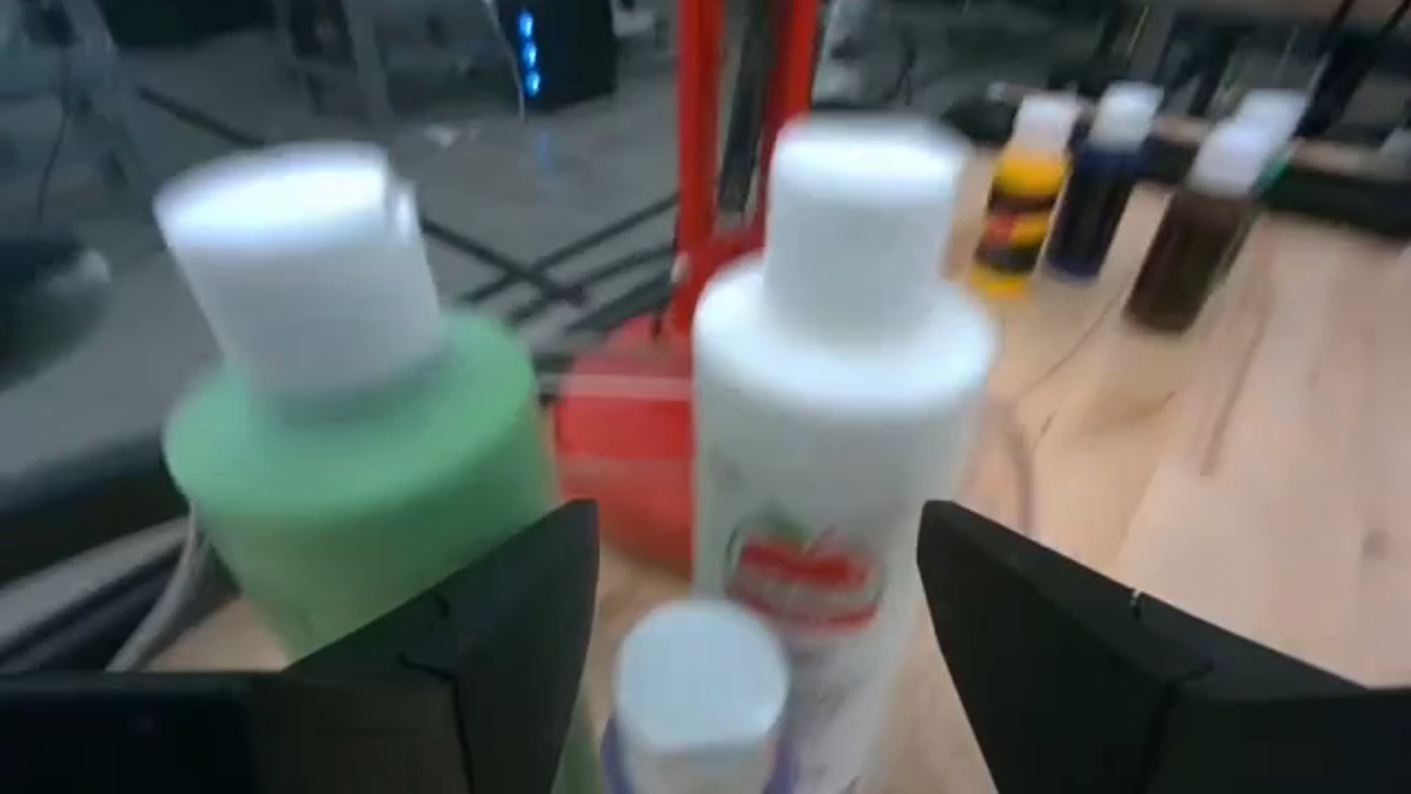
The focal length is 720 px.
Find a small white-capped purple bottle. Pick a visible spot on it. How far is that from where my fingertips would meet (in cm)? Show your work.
Where the fingertips would meet: pixel (776, 528), depth: about 11.0 cm
Small white-capped purple bottle: pixel (695, 684), depth: about 10.5 cm
Forward = object depth - fingertip depth = 10.5 - 11.0 = -0.5 cm
Right of the fingertips: about -1.2 cm
Down from the fingertips: about 2.2 cm
Total distance = sqrt(forward^2 + right^2 + down^2) = sqrt((-0.5)^2 + (-1.2)^2 + 2.2^2) = 2.6 cm
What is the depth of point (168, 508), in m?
0.20
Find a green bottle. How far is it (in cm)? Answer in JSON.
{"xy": [353, 420], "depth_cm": 9.1}
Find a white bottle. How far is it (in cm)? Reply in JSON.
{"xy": [849, 378], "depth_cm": 10.1}
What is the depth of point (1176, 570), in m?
0.25
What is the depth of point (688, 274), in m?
0.26
